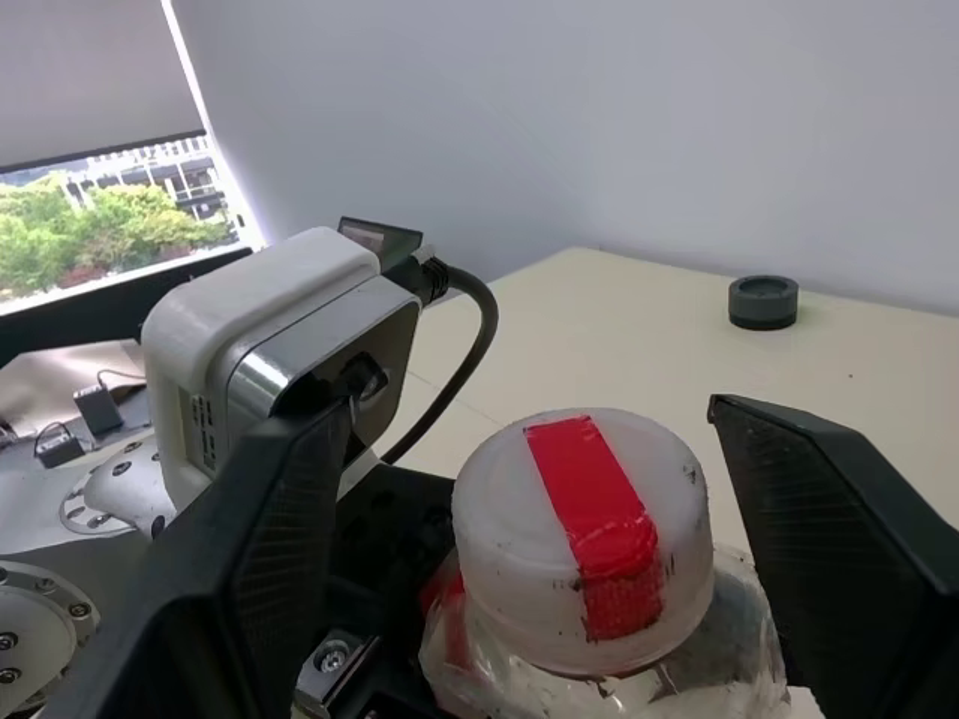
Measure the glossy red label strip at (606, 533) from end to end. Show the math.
Real span ≈ 3.0 cm
Endpoints: (571, 419), (636, 630)
Span in the image = sqrt((636 - 571)^2 + (630 - 419)^2) = 221 px
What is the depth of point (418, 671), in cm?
10.9
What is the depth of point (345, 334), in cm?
10.5
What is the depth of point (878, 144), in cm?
51.7
